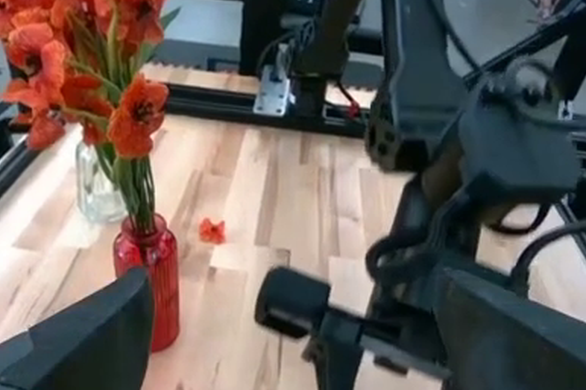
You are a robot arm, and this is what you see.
Is the gripper's left side, from the camera's view, the side facing the red vase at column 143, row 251?
Yes

Would a depth camera at this viewpoint give the red vase a greater depth reading than the orange-red bloom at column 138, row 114?
Yes

Suppose the image is mirrored so that its top and bottom trade places. Is the red vase then on the left or right side?
Left

Would the orange-red bloom need a longer hook than the red vase to pull it in to the camera?
No

Which vertical edge of the frame is not the closest one to the orange-red bloom, left or right?
Right

